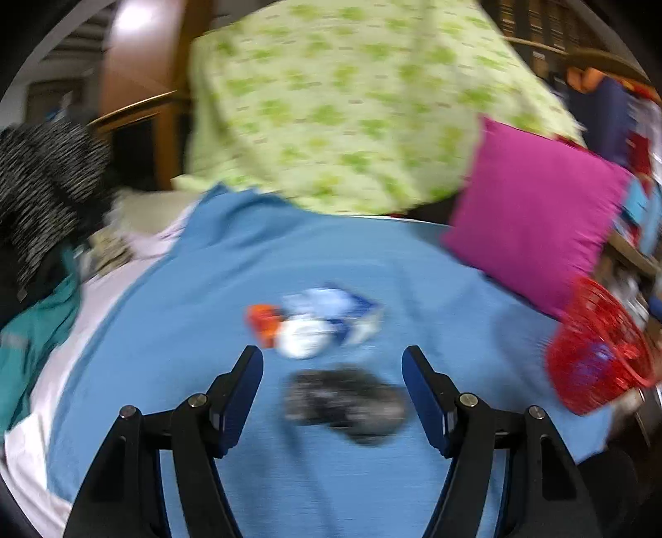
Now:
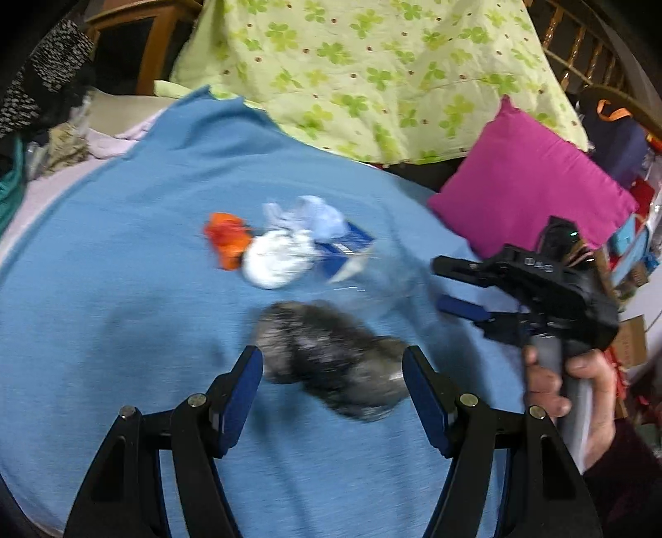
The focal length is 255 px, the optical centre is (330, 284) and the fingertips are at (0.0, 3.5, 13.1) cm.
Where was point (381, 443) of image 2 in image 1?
[392, 463]
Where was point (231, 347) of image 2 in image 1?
[270, 404]
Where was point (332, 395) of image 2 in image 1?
[351, 430]
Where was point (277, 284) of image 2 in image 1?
[306, 355]
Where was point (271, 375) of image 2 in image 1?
[302, 419]
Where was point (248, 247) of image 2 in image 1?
[281, 329]
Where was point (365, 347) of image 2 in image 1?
[374, 392]
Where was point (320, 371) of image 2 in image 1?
[340, 413]
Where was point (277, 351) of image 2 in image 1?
[304, 403]
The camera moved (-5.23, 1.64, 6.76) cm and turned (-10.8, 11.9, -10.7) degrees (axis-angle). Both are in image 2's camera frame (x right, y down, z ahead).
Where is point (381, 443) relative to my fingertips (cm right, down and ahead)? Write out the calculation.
Same point in image 1: (392, 463)
Lens distortion: large, but it has little effect on this depth
Without the rotation = (392, 463) rotated by (10.8, -11.9, 10.7) degrees = (309, 400)
Disparity in x = 309 − 381 = -72 px
Pixels from centre = 309 − 330 = -21 px
Depth = (focal length × move right − pixels from centre × move ahead) ÷ disparity = (255 × (-5.23) − (-21) × 6.76) ÷ (-72) = (-1333.65 − (-141.96)) ÷ (-72) = -1191.69 ÷ (-72) = 16.6 cm
Right of the camera ≈ 3.9 cm
Down from the camera ≈ 12.3 cm
From the fingertips = (right, down, depth) − fingertips = (3.9, 12.3, 16.6) − (0.0, 3.5, 13.1) = (3.9, 8.8, 3.5) cm
Is that point where the fingertips would close? no
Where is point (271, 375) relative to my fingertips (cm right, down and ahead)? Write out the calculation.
Same point in image 1: (302, 419)
Lens distortion: too large to triangulate
Depth ≈ 16.0 cm
Right of the camera ≈ -4.0 cm
Down from the camera ≈ 6.1 cm
From the fingertips = (right, down, depth) − fingertips = (-4.0, 6.1, 16.0) − (0.0, 3.5, 13.1) = (-4.0, 2.6, 2.9) cm
Is that point where the fingertips would close? no
